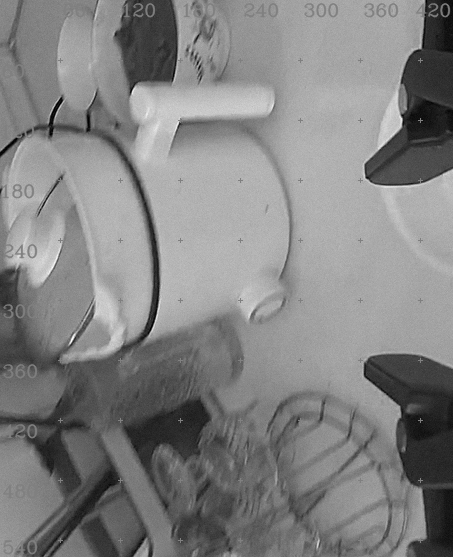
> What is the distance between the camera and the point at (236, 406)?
It's 0.578 m away.
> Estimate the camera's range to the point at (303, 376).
The point at (303, 376) sits about 0.484 m away.
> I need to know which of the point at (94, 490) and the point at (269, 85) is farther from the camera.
The point at (94, 490) is farther.
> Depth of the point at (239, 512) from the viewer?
Around 0.452 m.
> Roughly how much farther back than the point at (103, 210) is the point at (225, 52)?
The point at (225, 52) is farther by 0.095 m.
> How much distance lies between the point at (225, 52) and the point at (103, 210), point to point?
Just about 0.189 m.
